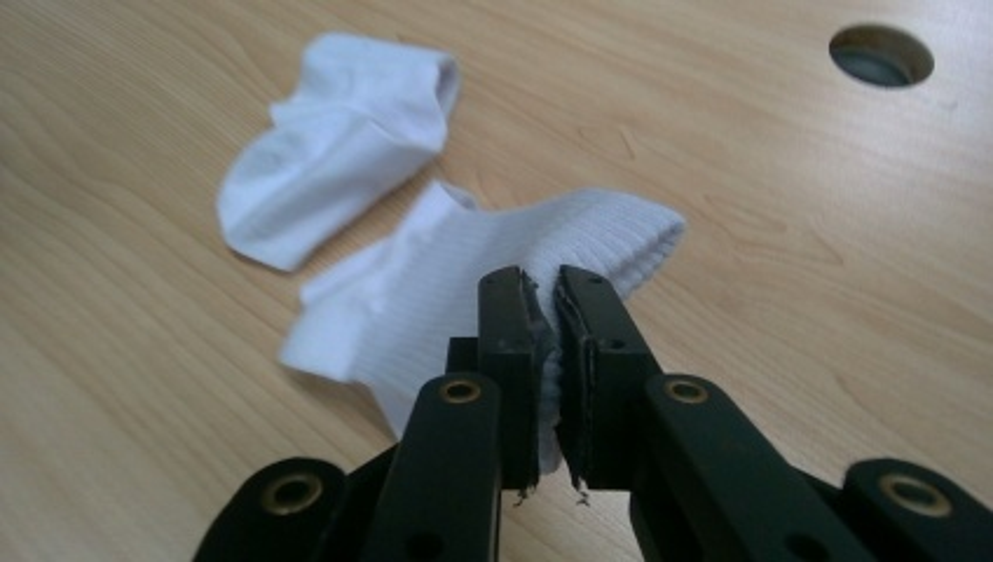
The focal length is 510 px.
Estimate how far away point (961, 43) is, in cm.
26.6
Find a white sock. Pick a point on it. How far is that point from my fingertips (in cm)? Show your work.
Where the fingertips would meet: pixel (536, 310), depth ≈ 11.2 cm
White sock: pixel (357, 134), depth ≈ 21.8 cm
Forward = object depth - fingertip depth = 21.8 - 11.2 = 10.6 cm
Right of the fingertips ≈ -6.8 cm
Down from the fingertips ≈ -6.9 cm
Straight-line distance = √(forward² + right² + down²) = √(10.6² + (-6.8)² + (-6.9)²) = 14.4 cm
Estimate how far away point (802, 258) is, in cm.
21.5
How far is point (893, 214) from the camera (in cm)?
22.2
